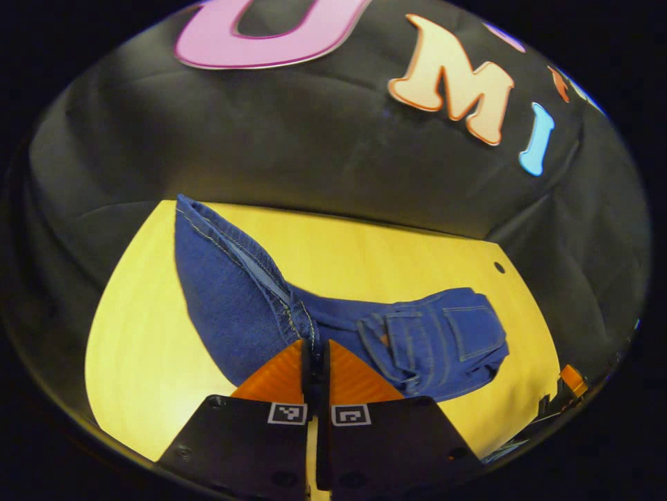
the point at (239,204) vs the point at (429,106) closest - the point at (429,106)
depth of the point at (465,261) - 49 centimetres
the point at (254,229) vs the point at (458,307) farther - the point at (254,229)
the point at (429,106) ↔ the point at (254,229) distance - 40 centimetres
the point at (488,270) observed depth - 49 centimetres
